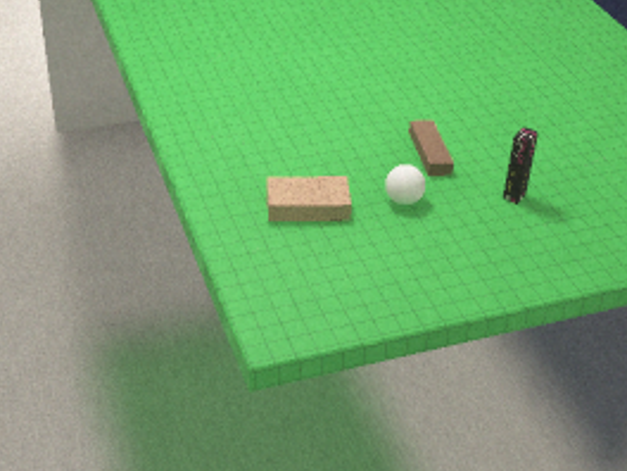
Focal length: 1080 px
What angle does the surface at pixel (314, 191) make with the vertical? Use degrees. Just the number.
89
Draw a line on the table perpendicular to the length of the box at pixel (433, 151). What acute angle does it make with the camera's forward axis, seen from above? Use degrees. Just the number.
80
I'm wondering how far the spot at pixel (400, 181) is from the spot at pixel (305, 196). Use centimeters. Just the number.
10
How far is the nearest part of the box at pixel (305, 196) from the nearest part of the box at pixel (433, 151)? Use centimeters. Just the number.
10
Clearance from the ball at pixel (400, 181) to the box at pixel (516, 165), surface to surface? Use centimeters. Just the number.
9
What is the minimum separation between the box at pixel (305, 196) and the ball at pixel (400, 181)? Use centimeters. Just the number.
4
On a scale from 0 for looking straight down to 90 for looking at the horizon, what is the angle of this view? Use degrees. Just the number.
51
